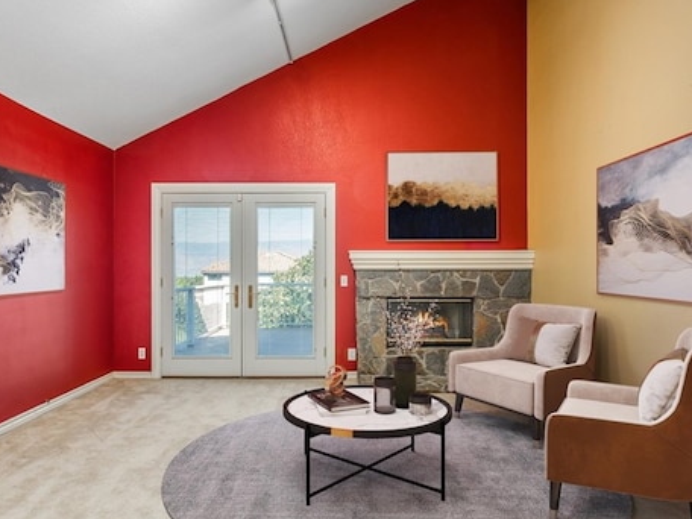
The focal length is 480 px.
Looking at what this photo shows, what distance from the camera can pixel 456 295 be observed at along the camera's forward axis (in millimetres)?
4933

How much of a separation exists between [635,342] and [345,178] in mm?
3191

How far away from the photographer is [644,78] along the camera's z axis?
3.25m

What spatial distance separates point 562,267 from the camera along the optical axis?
14.3 ft

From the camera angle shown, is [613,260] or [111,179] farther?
[111,179]

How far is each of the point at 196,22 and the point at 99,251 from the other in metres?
2.59

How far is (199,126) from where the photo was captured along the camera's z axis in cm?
531

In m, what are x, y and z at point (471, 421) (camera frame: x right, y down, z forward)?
(1.02, 1.32, 3.82)

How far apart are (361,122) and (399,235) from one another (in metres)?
1.31

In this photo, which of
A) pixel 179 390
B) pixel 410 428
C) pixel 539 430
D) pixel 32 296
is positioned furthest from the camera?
pixel 179 390

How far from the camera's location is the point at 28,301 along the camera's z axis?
3.96m

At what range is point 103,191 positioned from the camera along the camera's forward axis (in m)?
5.15

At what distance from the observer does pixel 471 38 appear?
5.24m

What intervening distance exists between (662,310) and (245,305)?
387cm

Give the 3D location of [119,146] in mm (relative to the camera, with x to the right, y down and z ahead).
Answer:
(-2493, -1238, 5330)

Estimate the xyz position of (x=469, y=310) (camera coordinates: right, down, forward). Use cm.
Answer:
(131, 54, 499)

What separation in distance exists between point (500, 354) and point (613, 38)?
2.61 m

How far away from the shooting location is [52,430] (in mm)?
3665

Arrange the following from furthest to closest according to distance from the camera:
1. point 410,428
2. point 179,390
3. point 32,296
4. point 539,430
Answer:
point 179,390 > point 32,296 > point 539,430 > point 410,428

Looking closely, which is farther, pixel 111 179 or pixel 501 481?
pixel 111 179

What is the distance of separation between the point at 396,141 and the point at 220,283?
2.48 m

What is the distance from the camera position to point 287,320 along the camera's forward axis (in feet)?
17.3

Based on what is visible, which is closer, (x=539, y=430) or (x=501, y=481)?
(x=501, y=481)
